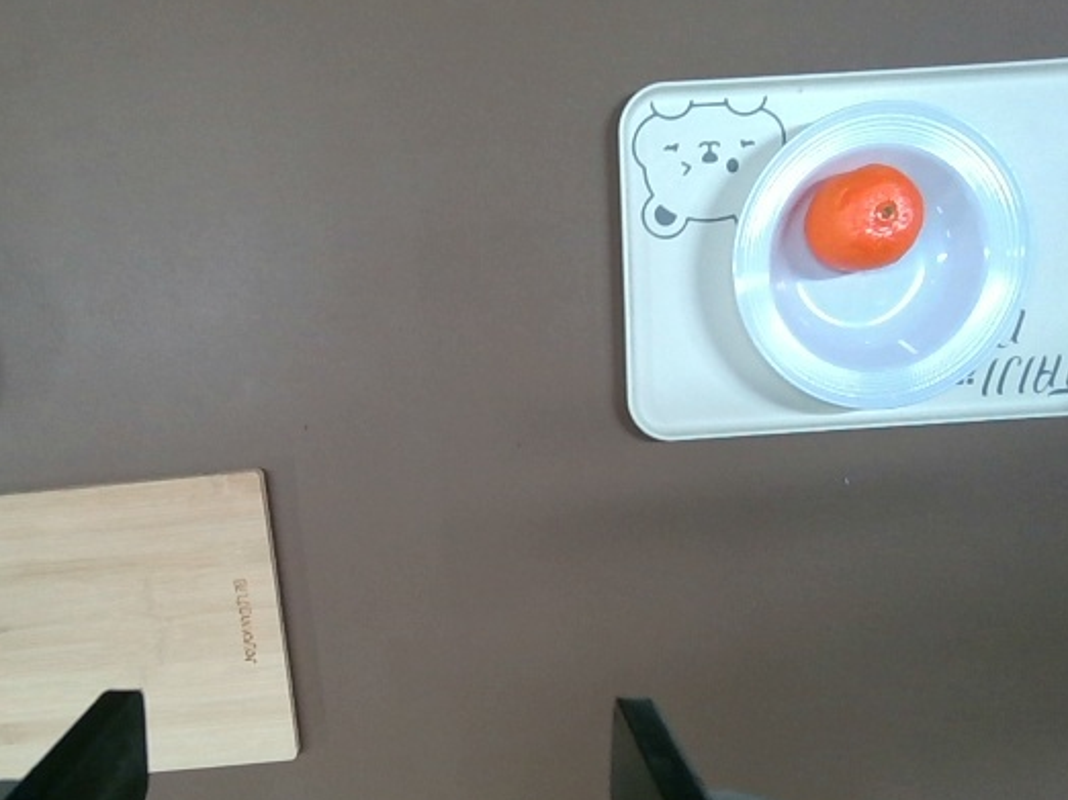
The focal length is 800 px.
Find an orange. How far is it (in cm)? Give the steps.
Location: (866, 209)
Endpoints: (850, 173), (879, 266)
Apparent size = √((879 − 850)² + (266 − 173)²) = 97 px
Real size ≈ 6.7 cm
Distance from the camera = focal length × real size / apparent size = 800 × 6.7 / 97 = 55.3 cm
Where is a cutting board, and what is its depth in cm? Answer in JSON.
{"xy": [140, 586], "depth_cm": 62.3}
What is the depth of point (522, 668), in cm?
64.7
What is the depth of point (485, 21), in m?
0.583
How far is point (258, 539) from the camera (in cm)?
61.9
